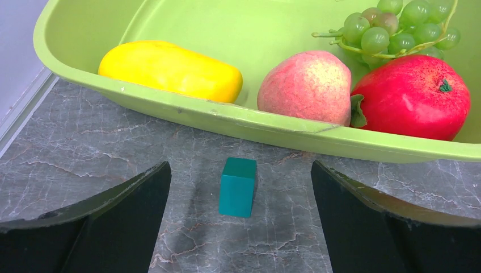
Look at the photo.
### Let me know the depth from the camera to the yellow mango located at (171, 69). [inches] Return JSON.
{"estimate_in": 7.4}

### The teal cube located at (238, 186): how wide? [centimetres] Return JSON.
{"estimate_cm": 2.6}

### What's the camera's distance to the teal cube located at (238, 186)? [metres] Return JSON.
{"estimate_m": 0.185}

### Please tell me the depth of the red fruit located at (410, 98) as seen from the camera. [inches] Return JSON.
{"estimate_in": 6.1}

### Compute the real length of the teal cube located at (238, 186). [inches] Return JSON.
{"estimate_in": 1.9}

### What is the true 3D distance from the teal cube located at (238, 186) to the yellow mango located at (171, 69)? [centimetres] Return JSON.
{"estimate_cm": 10.3}

